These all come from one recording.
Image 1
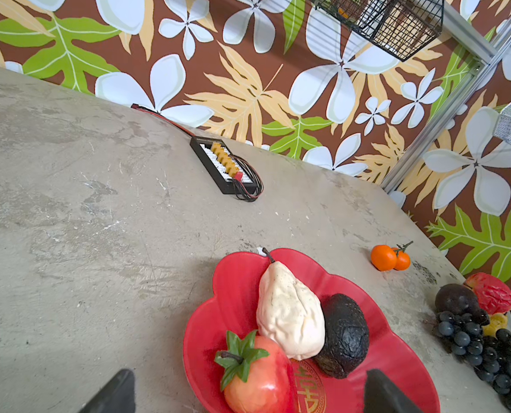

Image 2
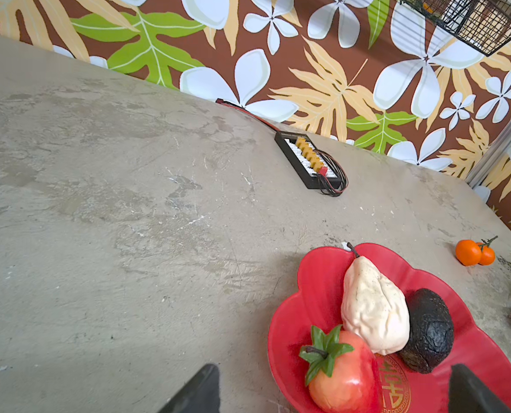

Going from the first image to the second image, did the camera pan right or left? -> left
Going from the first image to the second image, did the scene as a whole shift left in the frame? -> no
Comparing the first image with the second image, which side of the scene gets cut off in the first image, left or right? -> left
